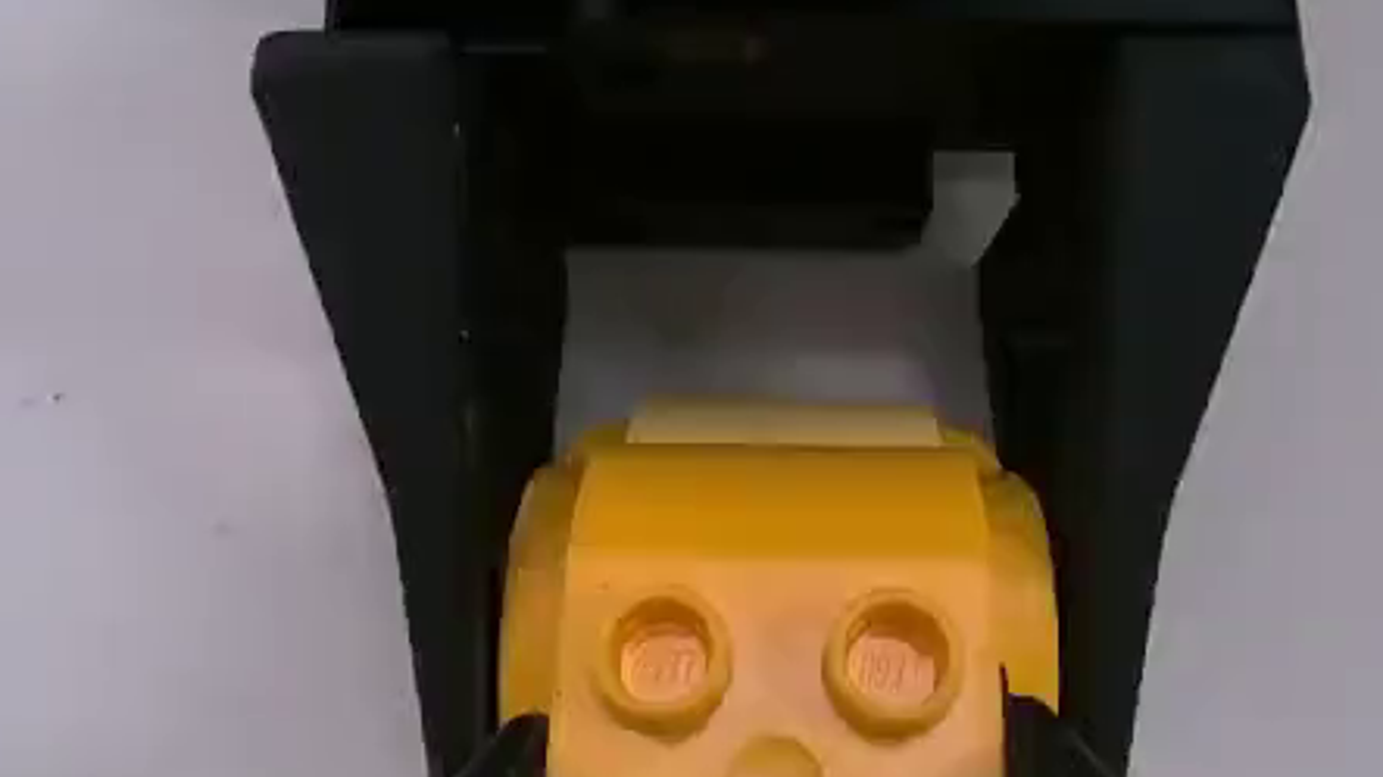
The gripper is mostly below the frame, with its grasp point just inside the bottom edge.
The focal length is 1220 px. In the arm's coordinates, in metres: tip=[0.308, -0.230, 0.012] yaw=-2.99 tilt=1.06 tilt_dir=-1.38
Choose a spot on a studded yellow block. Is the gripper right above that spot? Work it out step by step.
Studded yellow block: at (769, 613)
Going straight down, the gripper lands at: (779, 772)
Gap right in the picture: about 0.000 m
Gap up in the picture: about 0.008 m
Picture right, in the arm's axes = (cos(yaw), sin(yaw)) = (cos(-2.99), sin(-2.99)) = (-0.989, -0.151)
Picture up, in the arm's axes = (-sin(yaw), cos(yaw)) = (0.151, -0.989)
Move = gap right * picture right + gap up * picture up = 0.000 * (-0.989, -0.151) + 0.008 * (0.151, -0.989) = (0.001, -0.008) m
New position = tip + move = (0.308, -0.230) + (0.001, -0.008) = (0.309, -0.238) m
Length of the move = sqrt(0.001^2 + (-0.008)^2) = 0.008 m
Lined up (within 0.02 m)? 0.008 < 0.02, so yes
